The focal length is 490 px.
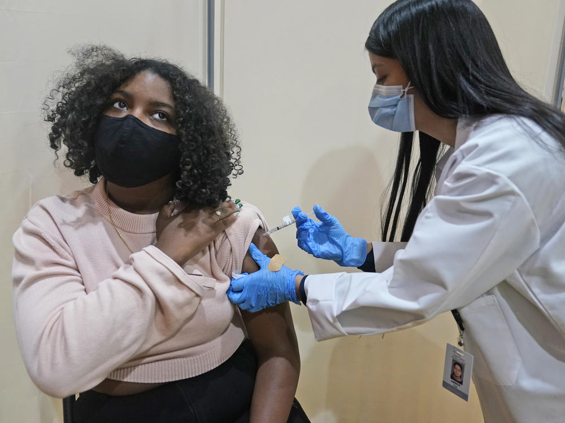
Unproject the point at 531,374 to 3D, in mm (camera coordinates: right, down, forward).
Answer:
(608, 399, 1204)

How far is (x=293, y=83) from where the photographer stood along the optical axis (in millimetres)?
1877

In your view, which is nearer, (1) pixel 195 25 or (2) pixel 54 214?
(2) pixel 54 214

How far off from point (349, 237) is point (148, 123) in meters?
0.77

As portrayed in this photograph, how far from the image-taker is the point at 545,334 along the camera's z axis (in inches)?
46.9

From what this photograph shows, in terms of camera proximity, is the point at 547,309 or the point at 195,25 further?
the point at 195,25

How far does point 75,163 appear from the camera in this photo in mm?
1397

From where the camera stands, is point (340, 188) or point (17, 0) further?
point (340, 188)

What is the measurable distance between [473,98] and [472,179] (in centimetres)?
24

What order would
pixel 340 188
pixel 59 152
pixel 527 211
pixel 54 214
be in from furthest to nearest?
pixel 340 188, pixel 59 152, pixel 54 214, pixel 527 211

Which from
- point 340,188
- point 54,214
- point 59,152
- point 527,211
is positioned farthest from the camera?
point 340,188

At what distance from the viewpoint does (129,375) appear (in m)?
1.26

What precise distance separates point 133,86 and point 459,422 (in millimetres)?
1973

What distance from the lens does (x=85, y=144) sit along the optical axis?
4.33ft

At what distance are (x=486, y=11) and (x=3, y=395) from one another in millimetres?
2352

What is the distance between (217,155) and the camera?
1.37 metres

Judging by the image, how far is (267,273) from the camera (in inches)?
54.9

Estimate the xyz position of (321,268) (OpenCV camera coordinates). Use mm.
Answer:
(160, 237, 2045)

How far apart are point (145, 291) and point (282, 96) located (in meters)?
1.01

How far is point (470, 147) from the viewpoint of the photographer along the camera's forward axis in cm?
115

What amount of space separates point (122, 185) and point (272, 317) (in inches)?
22.7

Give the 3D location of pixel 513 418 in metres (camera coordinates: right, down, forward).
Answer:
(0.58, 0.53, 1.25)

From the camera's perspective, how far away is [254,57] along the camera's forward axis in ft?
6.00
